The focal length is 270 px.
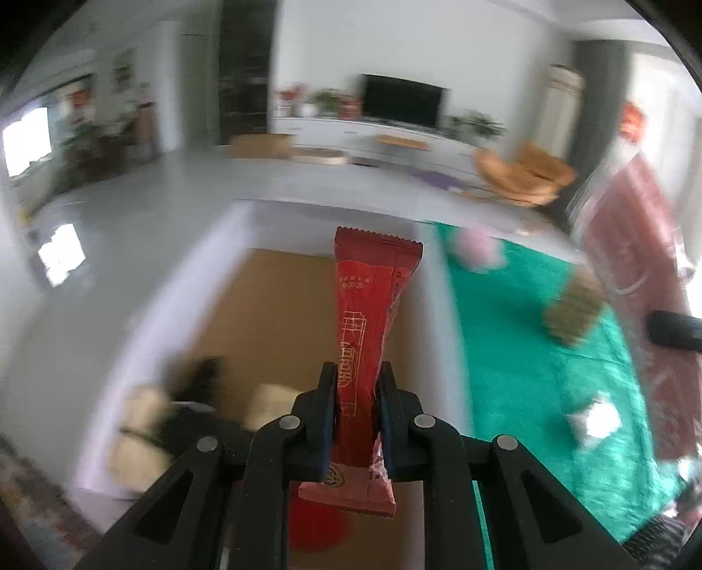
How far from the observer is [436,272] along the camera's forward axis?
1.039ft

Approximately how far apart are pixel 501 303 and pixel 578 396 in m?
0.22

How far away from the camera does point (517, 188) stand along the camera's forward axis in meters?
1.57

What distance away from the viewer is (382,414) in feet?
0.28

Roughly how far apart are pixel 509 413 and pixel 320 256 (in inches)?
15.02

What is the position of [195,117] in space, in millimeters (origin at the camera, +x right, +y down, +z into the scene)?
(-2138, -2463, 2515)

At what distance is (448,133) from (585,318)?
2.68 metres

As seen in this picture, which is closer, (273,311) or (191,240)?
(273,311)

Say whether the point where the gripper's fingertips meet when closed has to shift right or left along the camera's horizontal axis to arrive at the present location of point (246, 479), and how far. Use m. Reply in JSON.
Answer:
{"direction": "left", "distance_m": 0.027}

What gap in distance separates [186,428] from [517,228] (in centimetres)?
232.9

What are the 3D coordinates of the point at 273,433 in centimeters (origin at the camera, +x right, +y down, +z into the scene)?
(-2.4, 3.9, 7.0)

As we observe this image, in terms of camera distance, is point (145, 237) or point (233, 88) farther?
point (233, 88)

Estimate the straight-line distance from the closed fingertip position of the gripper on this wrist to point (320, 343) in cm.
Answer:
21.2

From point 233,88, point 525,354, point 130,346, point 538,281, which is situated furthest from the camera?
point 233,88

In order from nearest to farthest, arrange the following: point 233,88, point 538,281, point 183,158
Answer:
point 538,281 → point 233,88 → point 183,158

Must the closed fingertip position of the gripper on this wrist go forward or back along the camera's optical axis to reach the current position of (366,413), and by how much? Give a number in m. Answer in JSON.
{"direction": "back", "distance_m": 0.037}

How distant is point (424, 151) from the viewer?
2.35 meters

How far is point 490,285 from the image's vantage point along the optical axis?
468mm

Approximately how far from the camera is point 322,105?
225.8cm

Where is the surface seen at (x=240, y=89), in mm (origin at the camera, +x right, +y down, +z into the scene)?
(-1262, -2338, 2092)

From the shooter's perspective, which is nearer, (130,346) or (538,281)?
(130,346)

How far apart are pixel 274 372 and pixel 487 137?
296.1cm

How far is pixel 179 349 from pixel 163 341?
1.33 inches

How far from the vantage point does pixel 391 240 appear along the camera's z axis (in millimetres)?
118

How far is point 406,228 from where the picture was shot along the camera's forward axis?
1.314 ft

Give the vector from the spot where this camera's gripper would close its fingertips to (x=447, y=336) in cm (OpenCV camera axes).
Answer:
(8.9, -0.1, 11.8)

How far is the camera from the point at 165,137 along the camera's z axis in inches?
99.48
